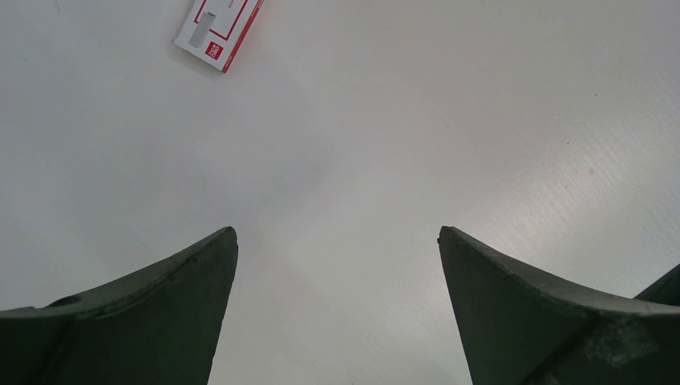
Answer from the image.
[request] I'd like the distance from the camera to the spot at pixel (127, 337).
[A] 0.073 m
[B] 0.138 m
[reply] A
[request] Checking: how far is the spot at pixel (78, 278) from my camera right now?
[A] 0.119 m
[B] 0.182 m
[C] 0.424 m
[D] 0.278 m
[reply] D
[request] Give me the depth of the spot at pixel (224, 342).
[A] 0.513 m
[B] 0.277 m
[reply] B
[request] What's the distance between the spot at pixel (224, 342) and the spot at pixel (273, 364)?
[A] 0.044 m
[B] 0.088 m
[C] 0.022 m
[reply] A
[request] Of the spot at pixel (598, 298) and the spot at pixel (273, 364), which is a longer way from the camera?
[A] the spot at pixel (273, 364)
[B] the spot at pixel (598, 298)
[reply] A
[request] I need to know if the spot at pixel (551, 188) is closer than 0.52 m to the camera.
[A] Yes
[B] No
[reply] A
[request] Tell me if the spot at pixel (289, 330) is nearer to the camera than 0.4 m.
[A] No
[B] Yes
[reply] B
